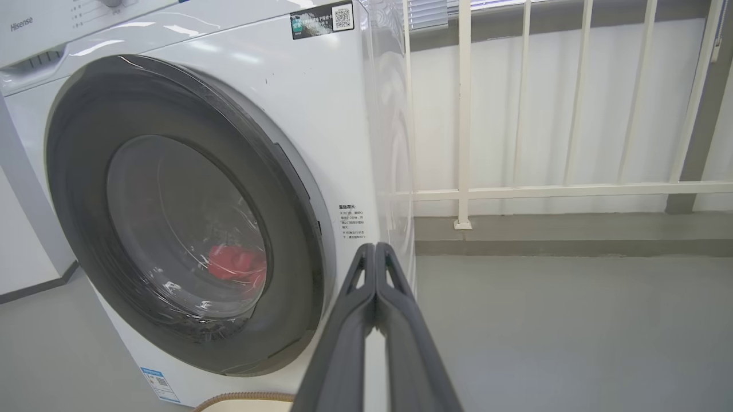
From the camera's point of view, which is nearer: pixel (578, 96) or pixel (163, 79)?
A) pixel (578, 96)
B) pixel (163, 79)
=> B)
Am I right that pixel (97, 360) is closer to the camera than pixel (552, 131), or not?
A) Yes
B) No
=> A)
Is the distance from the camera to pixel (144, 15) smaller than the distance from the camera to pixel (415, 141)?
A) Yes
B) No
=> A)
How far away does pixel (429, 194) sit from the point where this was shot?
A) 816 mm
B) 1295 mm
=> B)
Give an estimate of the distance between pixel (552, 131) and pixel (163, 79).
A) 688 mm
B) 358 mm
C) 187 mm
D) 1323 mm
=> D)
